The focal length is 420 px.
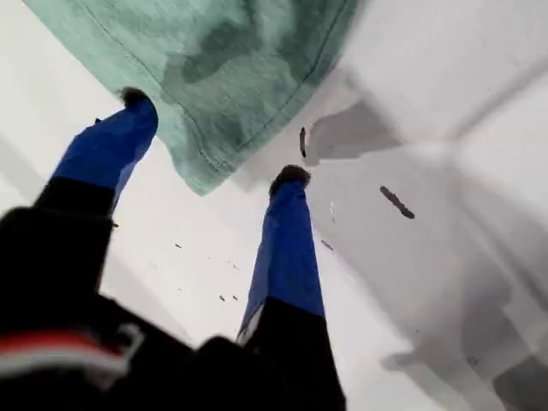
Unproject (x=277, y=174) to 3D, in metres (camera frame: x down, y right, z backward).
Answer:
(-0.013, 0.003, -0.169)

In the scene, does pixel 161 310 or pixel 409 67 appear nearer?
pixel 409 67

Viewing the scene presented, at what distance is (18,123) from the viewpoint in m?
0.230

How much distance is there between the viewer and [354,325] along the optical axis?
0.656 ft

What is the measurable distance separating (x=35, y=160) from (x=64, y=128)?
42 millimetres

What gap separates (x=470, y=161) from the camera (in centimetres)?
13.5

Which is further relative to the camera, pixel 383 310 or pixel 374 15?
pixel 383 310

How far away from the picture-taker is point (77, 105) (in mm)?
203

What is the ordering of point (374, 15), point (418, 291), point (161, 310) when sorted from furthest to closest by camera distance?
1. point (161, 310)
2. point (418, 291)
3. point (374, 15)

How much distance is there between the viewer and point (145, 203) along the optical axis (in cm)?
21.9

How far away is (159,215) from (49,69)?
0.279 feet

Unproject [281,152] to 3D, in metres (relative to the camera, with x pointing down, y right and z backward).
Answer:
(-0.020, 0.004, -0.162)

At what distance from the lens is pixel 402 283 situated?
0.174m

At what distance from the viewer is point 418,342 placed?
0.189m

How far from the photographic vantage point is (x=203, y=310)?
25.1 cm

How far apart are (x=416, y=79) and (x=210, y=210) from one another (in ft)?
0.363

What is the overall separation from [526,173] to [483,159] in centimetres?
1.2

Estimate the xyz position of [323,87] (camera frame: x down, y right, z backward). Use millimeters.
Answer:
(-39, 17, -141)

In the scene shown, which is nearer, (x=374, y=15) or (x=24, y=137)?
(x=374, y=15)

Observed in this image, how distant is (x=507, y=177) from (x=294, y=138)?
2.81 inches

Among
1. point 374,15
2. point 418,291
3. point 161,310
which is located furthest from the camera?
point 161,310

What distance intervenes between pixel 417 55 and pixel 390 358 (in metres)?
0.142

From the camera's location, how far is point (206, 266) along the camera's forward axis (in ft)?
0.739
